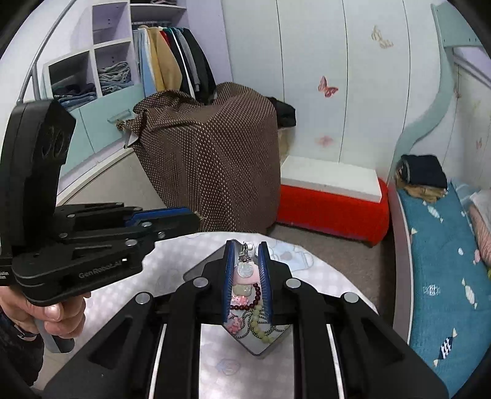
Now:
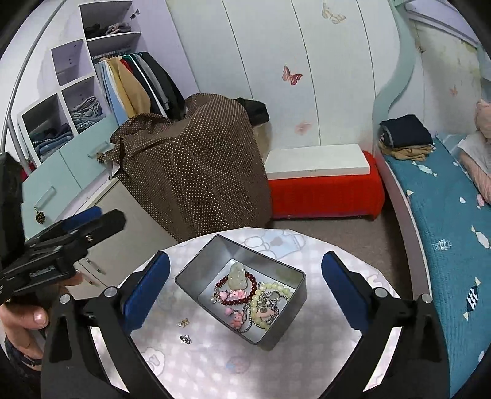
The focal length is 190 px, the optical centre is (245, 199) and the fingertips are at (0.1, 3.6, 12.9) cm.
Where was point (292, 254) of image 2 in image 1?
[299, 272]
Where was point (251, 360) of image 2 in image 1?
[241, 364]
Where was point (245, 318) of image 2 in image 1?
[244, 325]
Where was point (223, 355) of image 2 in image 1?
[215, 355]
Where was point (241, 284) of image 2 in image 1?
[245, 291]
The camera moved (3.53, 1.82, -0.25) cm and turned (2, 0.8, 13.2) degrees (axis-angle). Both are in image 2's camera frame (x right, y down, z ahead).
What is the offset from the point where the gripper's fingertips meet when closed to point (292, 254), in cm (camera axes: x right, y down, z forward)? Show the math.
Same point in image 1: (299, 272)
Lens distortion: too large to triangulate
Depth ≈ 28.4 cm
Right of the camera ≈ 7.4 cm
Down from the camera ≈ 8.7 cm
From the fingertips = (right, down, depth) - fingertips = (7.4, 8.7, 28.4) - (0.1, 3.6, 12.9) = (7.3, 5.1, 15.5) cm
Between the fingers? no
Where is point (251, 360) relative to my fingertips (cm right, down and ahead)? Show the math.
Same point in image 1: (241, 364)
Lens distortion: too large to triangulate
Depth ≈ 17.3 cm
Right of the camera ≈ 0.8 cm
Down from the camera ≈ 19.9 cm
From the fingertips = (right, down, depth) - fingertips = (0.8, 19.9, 17.3) - (0.1, 3.6, 12.9) = (0.7, 16.3, 4.4) cm
Between the fingers? no
